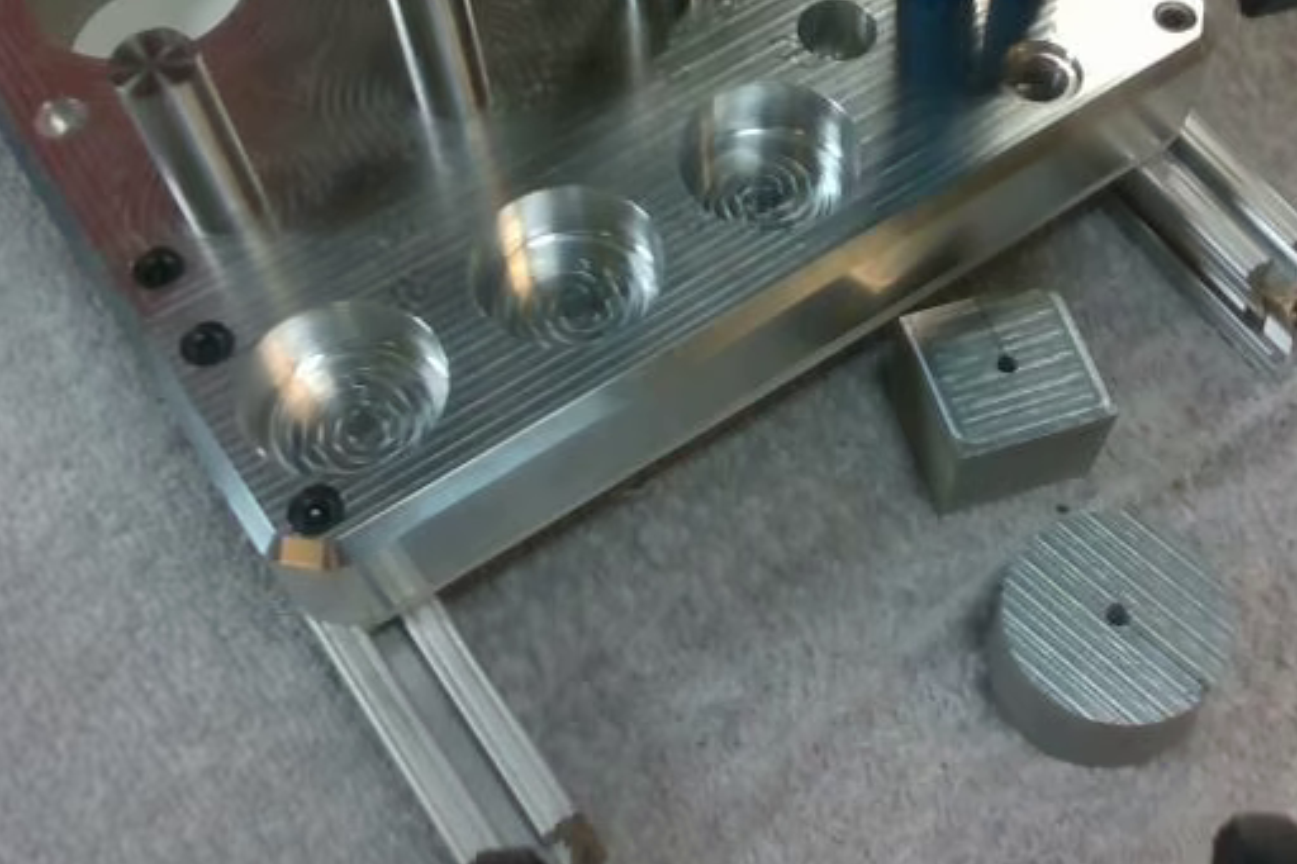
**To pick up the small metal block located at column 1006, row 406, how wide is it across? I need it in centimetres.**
4.7 centimeters, roughly.

